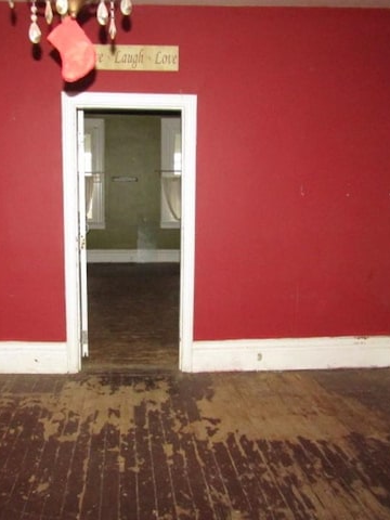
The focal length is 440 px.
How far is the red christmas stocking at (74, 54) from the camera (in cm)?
220.1
